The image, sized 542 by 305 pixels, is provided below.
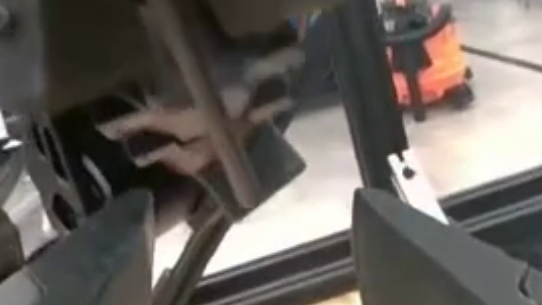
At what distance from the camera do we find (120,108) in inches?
5.33

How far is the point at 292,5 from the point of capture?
4.28 inches

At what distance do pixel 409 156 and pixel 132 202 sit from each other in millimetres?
466

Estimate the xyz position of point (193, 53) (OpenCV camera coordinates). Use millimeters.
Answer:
(-13, -17, 108)

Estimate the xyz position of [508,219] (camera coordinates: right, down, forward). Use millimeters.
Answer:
(199, 55, 584)

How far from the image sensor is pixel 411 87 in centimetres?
329.0

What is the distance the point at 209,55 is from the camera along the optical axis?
0.111m

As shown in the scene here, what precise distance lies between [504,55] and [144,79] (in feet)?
12.663

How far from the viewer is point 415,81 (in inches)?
129.33

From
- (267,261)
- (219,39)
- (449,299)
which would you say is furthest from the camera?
(267,261)

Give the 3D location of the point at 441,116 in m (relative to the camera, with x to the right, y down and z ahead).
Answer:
(0.796, -0.178, 3.201)

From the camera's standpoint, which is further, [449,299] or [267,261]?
[267,261]

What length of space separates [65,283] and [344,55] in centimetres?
46.7

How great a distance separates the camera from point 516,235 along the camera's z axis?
586 millimetres

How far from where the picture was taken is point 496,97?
3.259 m

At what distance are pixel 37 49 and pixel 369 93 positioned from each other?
44.6 centimetres

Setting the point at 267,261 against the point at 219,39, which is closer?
the point at 219,39

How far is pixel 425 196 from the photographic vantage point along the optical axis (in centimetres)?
53.3

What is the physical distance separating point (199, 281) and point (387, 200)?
1.542ft

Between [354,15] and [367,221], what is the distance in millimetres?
428

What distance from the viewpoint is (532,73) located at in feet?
11.424

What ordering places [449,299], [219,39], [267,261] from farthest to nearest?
[267,261] > [219,39] > [449,299]
